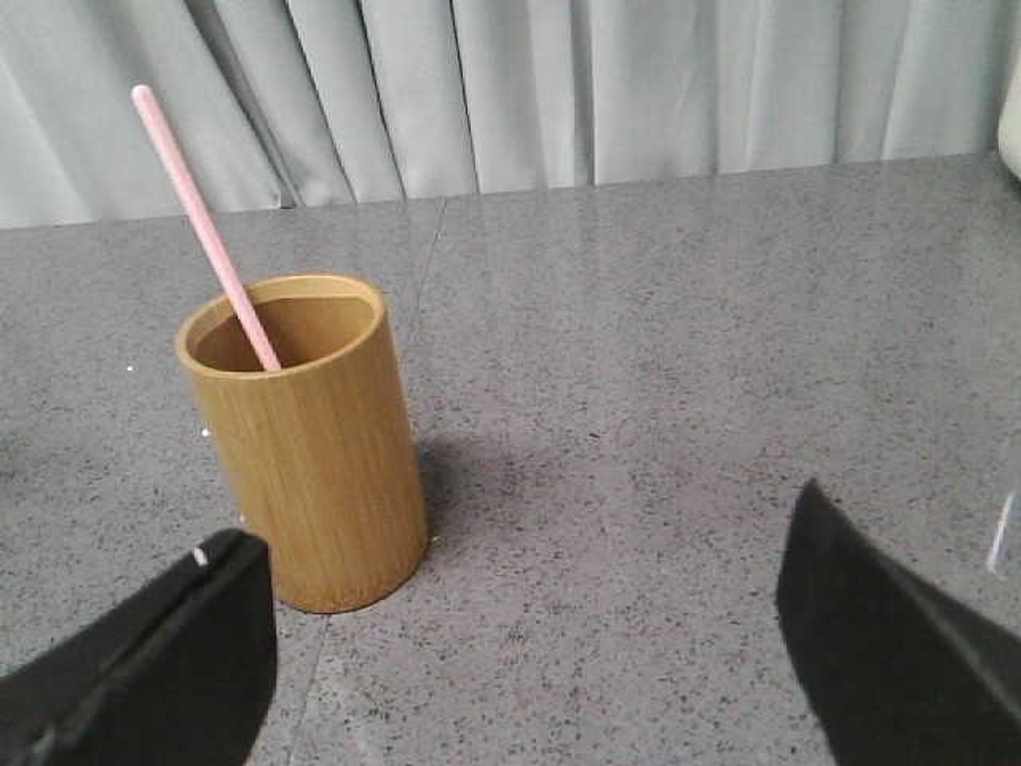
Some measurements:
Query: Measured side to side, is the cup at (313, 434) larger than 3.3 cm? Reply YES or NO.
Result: YES
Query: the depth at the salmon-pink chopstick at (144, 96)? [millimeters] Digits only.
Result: 313
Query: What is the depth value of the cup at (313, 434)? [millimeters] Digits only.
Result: 299
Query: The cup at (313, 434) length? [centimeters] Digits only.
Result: 14.9
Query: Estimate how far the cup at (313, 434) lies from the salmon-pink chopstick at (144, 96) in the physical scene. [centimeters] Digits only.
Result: 15.0
